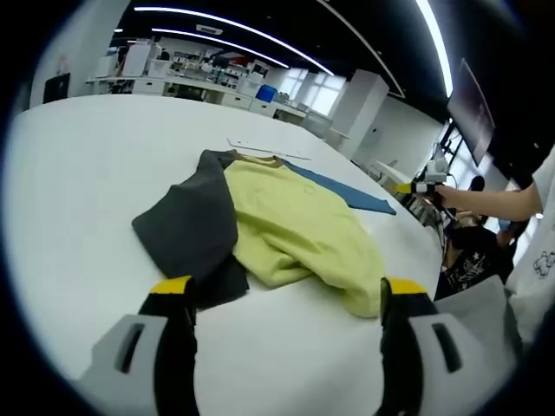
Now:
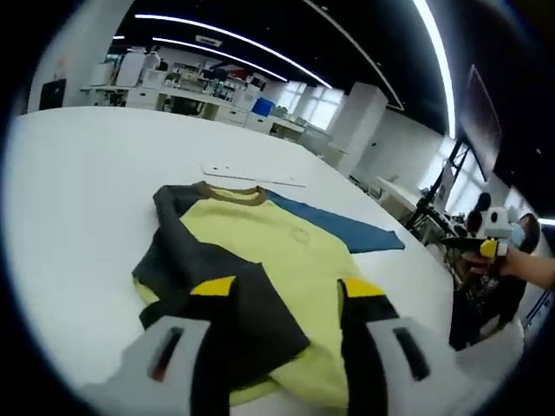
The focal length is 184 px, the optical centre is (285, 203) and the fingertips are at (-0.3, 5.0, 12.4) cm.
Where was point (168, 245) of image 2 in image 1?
[212, 189]
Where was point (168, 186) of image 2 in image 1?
[209, 150]
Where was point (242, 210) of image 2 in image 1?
[266, 169]
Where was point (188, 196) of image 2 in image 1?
[226, 157]
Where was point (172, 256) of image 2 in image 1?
[214, 198]
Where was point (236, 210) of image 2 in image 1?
[261, 169]
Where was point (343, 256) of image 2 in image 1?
[343, 207]
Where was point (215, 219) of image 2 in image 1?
[247, 174]
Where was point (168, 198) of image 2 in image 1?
[213, 157]
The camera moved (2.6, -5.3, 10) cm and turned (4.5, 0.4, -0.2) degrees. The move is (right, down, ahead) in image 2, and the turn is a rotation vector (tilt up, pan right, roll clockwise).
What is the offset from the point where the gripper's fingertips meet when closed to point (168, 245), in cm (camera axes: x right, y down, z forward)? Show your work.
Same point in image 1: (212, 189)
Lens distortion: too large to triangulate
Depth by eye ≈ 16.0 cm
Right of the camera ≈ -12.3 cm
Down from the camera ≈ 4.5 cm
From the fingertips = (right, down, depth) - fingertips = (-12.3, 4.5, 16.0) - (-0.3, 5.0, 12.4) = (-12.0, -0.5, 3.6) cm
Between the fingers? no
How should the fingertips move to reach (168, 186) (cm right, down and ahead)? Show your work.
Same point in image 1: (209, 150)
Lens distortion: too large to triangulate
Depth by eye ≈ 23.9 cm
Right of the camera ≈ -17.9 cm
Down from the camera ≈ -2.5 cm
From the fingertips = (right, down, depth) - fingertips = (-17.9, -2.5, 23.9) - (-0.3, 5.0, 12.4) = (-17.6, -7.5, 11.5) cm
Between the fingers? no
